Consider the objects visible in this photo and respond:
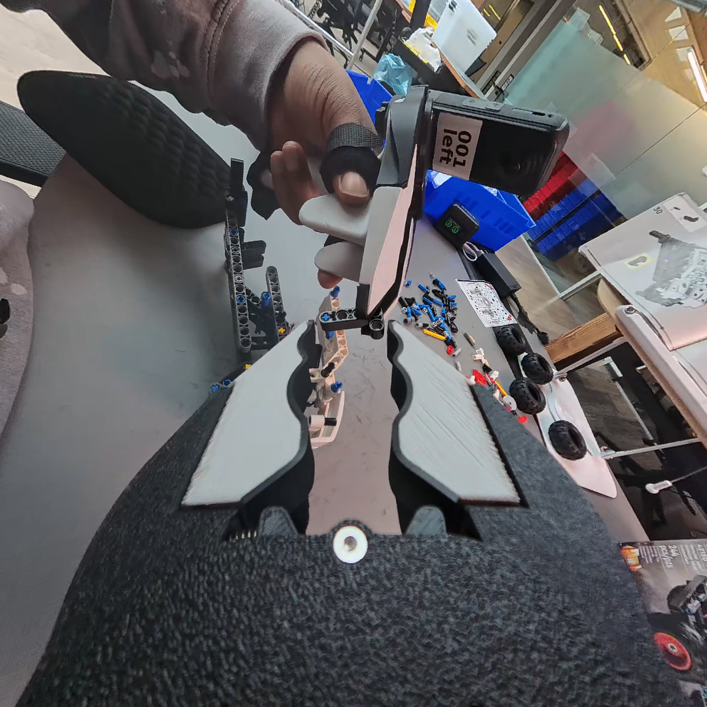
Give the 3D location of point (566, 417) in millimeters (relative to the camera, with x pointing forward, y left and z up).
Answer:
(485, -349, -105)

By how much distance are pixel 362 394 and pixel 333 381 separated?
99 millimetres

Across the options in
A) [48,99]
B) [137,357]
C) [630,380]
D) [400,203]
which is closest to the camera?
[400,203]

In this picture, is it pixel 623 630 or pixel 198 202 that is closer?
pixel 623 630

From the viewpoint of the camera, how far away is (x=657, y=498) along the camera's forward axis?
6.144ft

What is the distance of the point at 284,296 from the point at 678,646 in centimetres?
52.8

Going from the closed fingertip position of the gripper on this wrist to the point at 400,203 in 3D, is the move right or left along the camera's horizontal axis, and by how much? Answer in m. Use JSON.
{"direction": "right", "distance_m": 0.023}

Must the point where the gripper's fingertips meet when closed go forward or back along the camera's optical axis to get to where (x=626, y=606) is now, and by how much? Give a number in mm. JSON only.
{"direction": "back", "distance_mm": 105}

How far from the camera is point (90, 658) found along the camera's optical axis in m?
0.042

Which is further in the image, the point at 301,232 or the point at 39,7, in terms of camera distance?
the point at 301,232

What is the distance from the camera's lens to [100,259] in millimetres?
221

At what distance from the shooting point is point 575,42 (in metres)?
4.056

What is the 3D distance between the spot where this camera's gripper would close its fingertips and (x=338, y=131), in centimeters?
10.4

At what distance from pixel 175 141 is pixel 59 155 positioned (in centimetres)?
12.8

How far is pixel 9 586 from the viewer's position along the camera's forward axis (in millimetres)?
129

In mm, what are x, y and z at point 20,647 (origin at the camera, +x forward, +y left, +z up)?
(123, 138, -122)

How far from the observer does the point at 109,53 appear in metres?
0.195

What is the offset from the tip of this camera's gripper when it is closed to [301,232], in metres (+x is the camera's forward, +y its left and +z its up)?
(0.217, 0.065, 0.136)

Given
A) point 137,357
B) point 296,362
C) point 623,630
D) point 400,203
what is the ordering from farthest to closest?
point 137,357
point 400,203
point 296,362
point 623,630

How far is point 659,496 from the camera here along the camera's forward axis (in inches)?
75.04

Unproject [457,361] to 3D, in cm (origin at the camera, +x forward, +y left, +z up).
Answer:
(41.5, -14.6, -1.1)

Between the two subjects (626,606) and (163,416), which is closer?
(626,606)

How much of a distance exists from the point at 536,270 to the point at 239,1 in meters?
4.418

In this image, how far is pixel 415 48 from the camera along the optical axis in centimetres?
232.4

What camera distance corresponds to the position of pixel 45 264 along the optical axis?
199mm

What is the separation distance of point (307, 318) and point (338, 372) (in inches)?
2.55

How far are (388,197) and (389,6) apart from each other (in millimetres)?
5600
